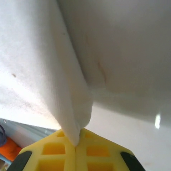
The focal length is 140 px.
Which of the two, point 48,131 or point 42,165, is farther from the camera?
point 48,131

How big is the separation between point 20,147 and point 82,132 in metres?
0.82

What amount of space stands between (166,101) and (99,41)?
0.142ft

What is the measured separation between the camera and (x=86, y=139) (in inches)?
2.96

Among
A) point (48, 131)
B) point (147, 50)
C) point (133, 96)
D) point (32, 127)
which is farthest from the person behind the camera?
point (32, 127)

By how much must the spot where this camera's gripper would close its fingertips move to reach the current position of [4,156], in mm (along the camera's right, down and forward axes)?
(-417, 337, 597)

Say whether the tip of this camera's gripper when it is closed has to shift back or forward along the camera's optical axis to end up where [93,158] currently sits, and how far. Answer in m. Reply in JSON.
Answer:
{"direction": "back", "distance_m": 0.035}

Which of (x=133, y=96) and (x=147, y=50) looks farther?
(x=133, y=96)

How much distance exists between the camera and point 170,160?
106mm

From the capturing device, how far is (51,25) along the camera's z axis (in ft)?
0.20

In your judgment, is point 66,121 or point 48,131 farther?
point 48,131

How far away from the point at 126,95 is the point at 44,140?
0.05m

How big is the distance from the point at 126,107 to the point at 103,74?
27mm

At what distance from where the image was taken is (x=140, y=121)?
0.09 meters

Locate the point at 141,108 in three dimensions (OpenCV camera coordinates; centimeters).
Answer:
(3.2, 1.3, 8.2)

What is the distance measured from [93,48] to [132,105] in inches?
1.60

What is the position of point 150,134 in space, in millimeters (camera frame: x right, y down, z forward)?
(43, 33, 96)

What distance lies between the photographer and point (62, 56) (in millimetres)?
68

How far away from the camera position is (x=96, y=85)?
8.6cm

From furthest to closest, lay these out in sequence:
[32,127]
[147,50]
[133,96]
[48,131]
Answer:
[32,127], [48,131], [133,96], [147,50]

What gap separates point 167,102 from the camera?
70mm

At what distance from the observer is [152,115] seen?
8.2 cm

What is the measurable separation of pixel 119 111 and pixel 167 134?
0.100 feet

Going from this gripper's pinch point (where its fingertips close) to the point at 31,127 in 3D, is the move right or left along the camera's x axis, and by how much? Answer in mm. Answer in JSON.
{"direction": "left", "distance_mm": 106}

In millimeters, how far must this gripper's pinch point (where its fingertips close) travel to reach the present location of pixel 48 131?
153

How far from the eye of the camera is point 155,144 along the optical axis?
10.1 cm

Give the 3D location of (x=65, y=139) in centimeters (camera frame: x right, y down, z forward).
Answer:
(-1.1, 2.8, 7.4)
